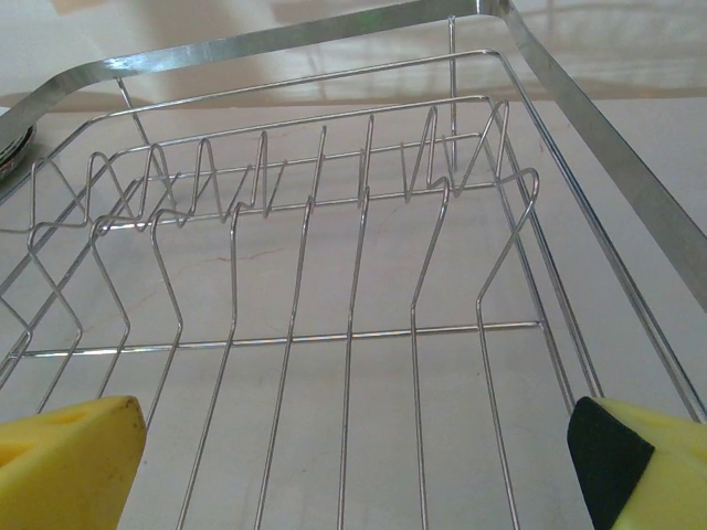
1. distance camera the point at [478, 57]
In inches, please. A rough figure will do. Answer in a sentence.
In camera coordinates, the point at [478, 57] has a depth of 15 inches.
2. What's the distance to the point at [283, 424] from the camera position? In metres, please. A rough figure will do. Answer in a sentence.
In this image, the depth of the point at [283, 424] is roughly 0.21 metres.
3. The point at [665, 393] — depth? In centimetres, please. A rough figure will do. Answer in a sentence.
The distance from the camera to the point at [665, 393] is 19 centimetres.
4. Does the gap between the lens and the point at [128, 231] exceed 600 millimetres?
No
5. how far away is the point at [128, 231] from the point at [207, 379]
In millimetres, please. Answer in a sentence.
A straight line from the point at [207, 379] to the point at [128, 231] would be 176 millimetres long.
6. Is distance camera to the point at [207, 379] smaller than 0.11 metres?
No
